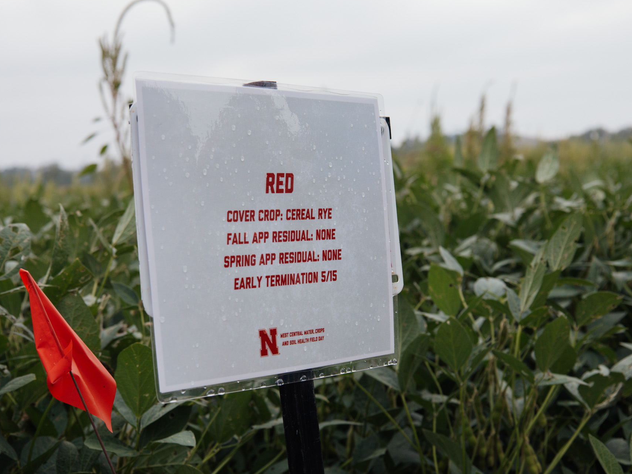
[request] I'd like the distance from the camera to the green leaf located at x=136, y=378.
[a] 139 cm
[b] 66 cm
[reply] b
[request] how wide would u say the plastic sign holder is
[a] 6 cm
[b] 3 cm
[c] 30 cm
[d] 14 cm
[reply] c
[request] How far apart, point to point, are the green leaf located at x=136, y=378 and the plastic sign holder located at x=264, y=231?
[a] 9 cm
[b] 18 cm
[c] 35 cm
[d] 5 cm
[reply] b
